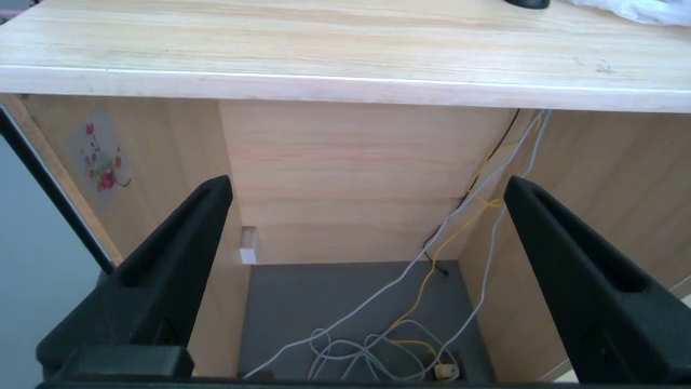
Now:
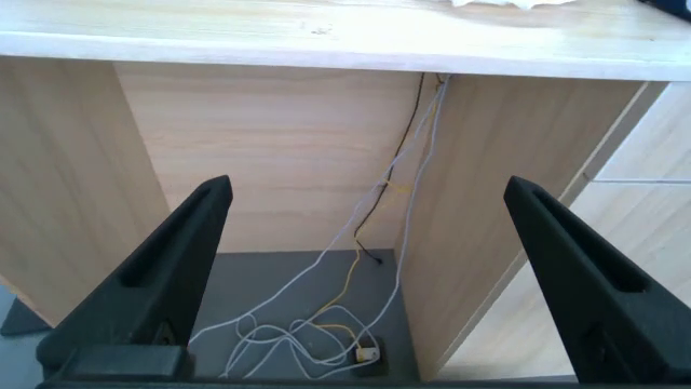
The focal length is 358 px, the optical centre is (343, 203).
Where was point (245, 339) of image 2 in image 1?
[321, 355]
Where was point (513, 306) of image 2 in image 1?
hidden
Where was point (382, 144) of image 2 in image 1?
[471, 157]
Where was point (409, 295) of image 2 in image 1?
[485, 309]
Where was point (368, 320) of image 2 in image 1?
[446, 336]
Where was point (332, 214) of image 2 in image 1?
[403, 226]
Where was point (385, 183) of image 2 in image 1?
[466, 194]
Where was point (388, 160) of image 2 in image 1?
[471, 172]
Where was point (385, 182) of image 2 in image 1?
[467, 193]
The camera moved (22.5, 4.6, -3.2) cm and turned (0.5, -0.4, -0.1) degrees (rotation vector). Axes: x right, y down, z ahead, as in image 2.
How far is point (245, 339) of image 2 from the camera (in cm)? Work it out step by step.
In image 1: (321, 355)
Lens distortion: small
Without the rotation = (321, 355) rotated by (-0.5, 0.4, 0.1) degrees = (323, 359)
Disparity in x = 323 - 245 = 78 px
Pixels from centre = 323 - 343 = -20 px
Depth = (focal length * move right - pixels from centre * move ahead) / disparity = (358 * 22.5 - (-20) * (-3.2)) / 78 = (8055 - 64) / 78 = 7991 / 78 = 102.4 cm
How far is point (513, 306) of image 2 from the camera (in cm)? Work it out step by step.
In image 1: hidden, so can't triangulate
Estimated depth ~ 64.8 cm
